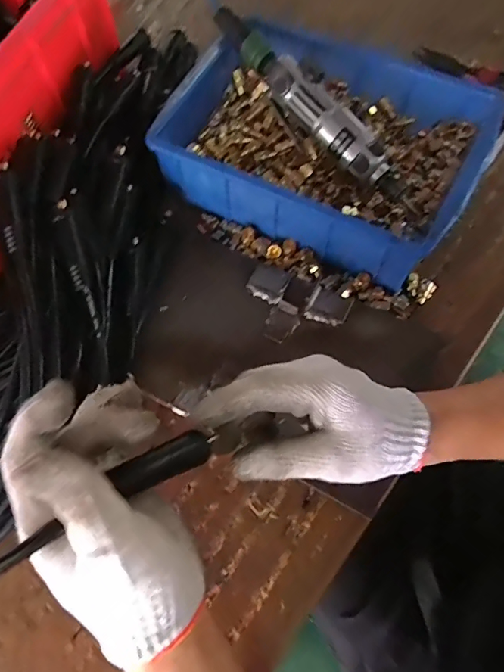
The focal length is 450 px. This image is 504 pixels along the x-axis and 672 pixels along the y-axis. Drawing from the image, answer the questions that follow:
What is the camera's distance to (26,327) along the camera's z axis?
1.215 feet

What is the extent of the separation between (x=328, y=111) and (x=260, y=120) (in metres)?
0.083

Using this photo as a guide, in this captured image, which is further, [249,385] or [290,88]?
[290,88]

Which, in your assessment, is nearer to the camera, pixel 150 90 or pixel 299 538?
pixel 299 538

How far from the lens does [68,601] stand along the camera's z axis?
0.219 metres

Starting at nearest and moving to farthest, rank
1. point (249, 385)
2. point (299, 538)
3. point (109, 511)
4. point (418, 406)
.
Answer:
point (109, 511), point (249, 385), point (418, 406), point (299, 538)

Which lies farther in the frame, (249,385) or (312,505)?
(312,505)

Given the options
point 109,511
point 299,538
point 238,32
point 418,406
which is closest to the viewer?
point 109,511

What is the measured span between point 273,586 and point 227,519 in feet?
0.214

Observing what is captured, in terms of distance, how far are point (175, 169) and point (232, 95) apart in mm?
127

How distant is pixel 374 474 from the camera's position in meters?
0.293

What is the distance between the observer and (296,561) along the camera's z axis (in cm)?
36.5

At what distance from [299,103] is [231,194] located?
110mm

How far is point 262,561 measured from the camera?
1.189ft

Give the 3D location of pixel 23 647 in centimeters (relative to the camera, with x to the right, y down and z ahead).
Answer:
(-18.7, 25.4, 33.8)

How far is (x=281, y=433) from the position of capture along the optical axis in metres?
0.337

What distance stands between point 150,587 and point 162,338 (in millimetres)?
254

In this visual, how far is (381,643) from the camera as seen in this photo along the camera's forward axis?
16.57 inches

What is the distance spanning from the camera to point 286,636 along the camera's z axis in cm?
34.2

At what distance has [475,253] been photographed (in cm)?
48.0

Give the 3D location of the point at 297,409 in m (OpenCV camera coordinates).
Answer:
(0.028, 0.047, 0.283)

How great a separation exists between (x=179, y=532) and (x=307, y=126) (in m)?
0.396

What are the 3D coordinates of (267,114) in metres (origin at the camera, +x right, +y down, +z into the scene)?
(0.015, -0.232, 0.495)
